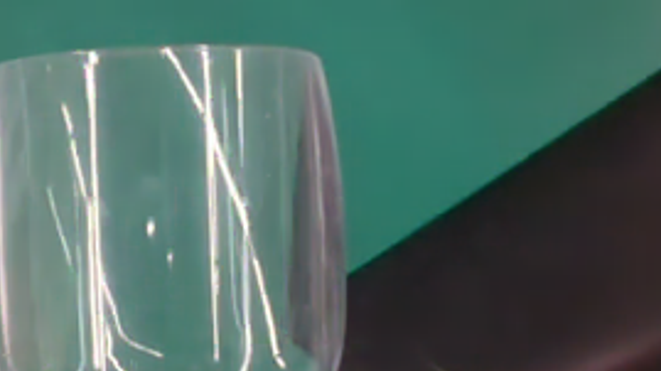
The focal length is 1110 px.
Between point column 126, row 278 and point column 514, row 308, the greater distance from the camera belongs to point column 514, row 308.
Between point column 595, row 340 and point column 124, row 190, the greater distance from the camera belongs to point column 595, row 340.
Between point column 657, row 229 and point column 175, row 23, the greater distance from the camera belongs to point column 657, row 229.
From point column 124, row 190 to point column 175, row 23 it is 282 mm.
